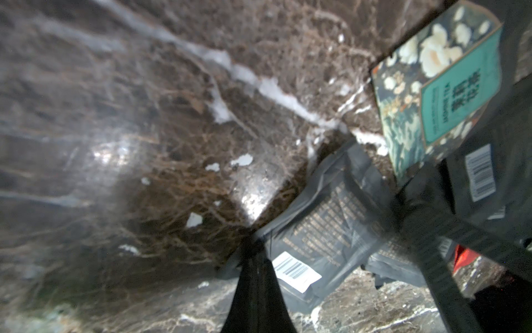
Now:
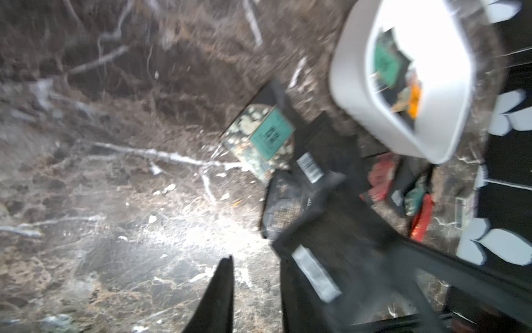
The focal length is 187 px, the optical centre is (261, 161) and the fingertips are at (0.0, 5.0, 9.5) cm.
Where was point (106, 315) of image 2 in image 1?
out of view
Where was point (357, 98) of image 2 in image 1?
out of view
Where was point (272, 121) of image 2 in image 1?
[484, 57]
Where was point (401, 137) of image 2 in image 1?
out of view
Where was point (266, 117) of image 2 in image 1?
[479, 44]
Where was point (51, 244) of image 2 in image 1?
out of view
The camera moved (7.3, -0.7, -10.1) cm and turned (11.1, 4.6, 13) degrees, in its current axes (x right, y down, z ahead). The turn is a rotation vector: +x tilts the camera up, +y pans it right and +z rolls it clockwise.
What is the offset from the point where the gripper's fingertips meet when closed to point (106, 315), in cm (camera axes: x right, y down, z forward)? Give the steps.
Match in image 1: out of view, so can't triangulate
Depth by eye ≈ 16.1 cm
Right of the camera ≈ -13.4 cm
Down from the camera ≈ 12.5 cm
From the fingertips = (right, down, depth) - fingertips = (-13.4, 12.5, 16.1) - (0.0, 5.0, 9.5) = (-13.4, 7.5, 6.6) cm
Between the fingers? no
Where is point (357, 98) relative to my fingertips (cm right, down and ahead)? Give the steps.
Match in image 1: out of view, so can't triangulate
Depth by eye ≈ 21.1 cm
Right of the camera ≈ 11.0 cm
Down from the camera ≈ -6.7 cm
From the fingertips = (right, down, depth) - fingertips = (11.0, -6.7, 21.1) - (0.0, 5.0, 9.5) = (11.0, -11.7, 11.6) cm
Between the fingers? no
